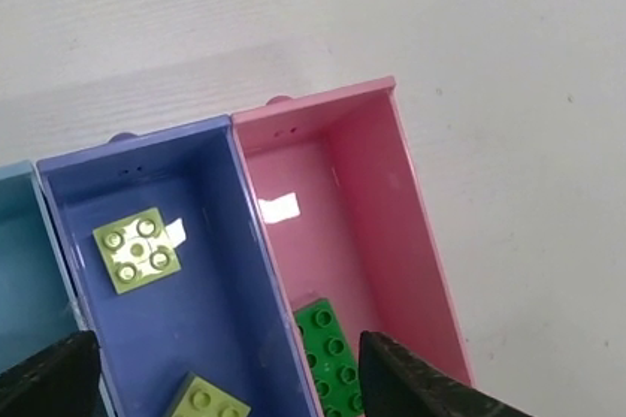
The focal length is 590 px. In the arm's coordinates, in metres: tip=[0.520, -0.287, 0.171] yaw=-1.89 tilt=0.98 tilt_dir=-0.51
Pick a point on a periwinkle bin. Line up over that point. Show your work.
Periwinkle bin: pixel (211, 320)
Where the gripper would land: (158, 332)
Gap right in the image ≈ 0.026 m
Gap up in the image ≈ 0.005 m
Image right, in the arm's axes = (cos(yaw), sin(yaw)) = (cos(-1.89), sin(-1.89)) = (-0.314, -0.949)
Image up, in the arm's axes = (-sin(yaw), cos(yaw)) = (0.949, -0.314)
Move = gap right × image right + gap up × image up = 0.026 × (-0.314, -0.949) + 0.005 × (0.949, -0.314) = (-0.003, -0.026) m
New position = tip + move = (0.520, -0.287) + (-0.003, -0.026) = (0.517, -0.313) m
Distance to move = √((-0.003)² + (-0.026)²) = 0.026 m
Already lined up (within 0.02 m)? 0.026 ≥ 0.02, so no
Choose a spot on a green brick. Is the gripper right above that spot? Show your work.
Green brick: pixel (139, 253)
Where the gripper would land: (158, 332)
Gap right in the image ≈ -0.012 m
Gap up in the image ≈ 0.037 m
Image right, in the arm's axes = (cos(yaw), sin(yaw)) = (cos(-1.89), sin(-1.89)) = (-0.314, -0.949)
Image up, in the arm's axes = (-sin(yaw), cos(yaw)) = (0.949, -0.314)
Move = gap right × image right + gap up × image up = -0.012 × (-0.314, -0.949) + 0.037 × (0.949, -0.314) = (0.039, 0.000) m
New position = tip + move = (0.520, -0.287) + (0.039, 0.000) = (0.559, -0.287) m
Distance to move = √(0.039² + 0.000²) = 0.039 m
Lined up (within 0.02 m)? 0.039 ≥ 0.02, so no
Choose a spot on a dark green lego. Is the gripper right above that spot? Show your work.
Dark green lego: pixel (330, 362)
Where the gripper would land: (158, 332)
Gap right in the image ≈ 0.086 m
Gap up in the image ≈ -0.016 m
Image right, in the arm's axes = (cos(yaw), sin(yaw)) = (cos(-1.89), sin(-1.89)) = (-0.314, -0.949)
Image up, in the arm's axes = (-sin(yaw), cos(yaw)) = (0.949, -0.314)
Move = gap right × image right + gap up × image up = 0.086 × (-0.314, -0.949) + (-0.016) × (0.949, -0.314) = (-0.042, -0.077) m
New position = tip + move = (0.520, -0.287) + (-0.042, -0.077) = (0.478, -0.364) m
Distance to move = √((-0.042)² + (-0.077)²) = 0.088 m
Lined up (within 0.02 m)? 0.088 ≥ 0.02, so no
